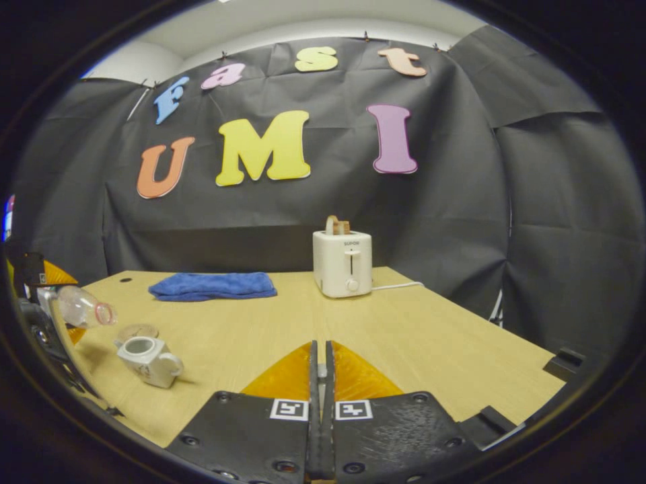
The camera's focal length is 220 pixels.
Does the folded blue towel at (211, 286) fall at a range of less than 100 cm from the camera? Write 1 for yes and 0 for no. 1
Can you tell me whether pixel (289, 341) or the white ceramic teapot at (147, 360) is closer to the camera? white ceramic teapot at (147, 360)
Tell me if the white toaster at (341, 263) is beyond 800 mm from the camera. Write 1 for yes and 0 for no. 0
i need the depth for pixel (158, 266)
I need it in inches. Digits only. 28.5
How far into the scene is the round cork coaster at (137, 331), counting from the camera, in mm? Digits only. 247
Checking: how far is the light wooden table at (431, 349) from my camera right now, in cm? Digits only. 24.6
